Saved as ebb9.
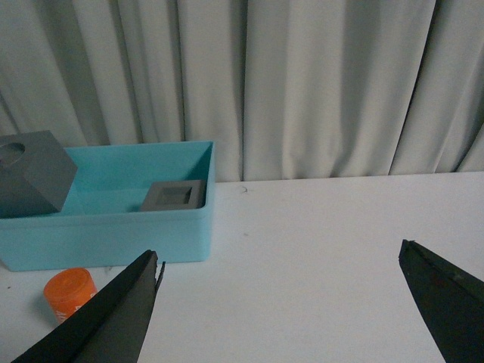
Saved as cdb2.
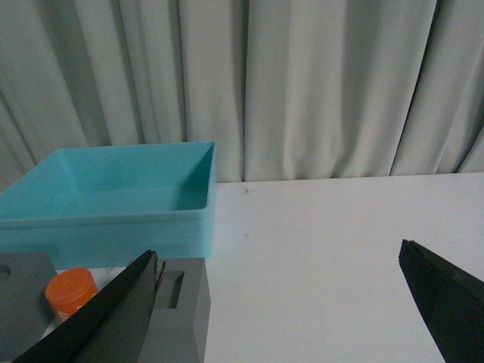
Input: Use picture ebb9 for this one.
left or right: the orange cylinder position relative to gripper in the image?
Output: left
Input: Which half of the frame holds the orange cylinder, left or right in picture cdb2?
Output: left
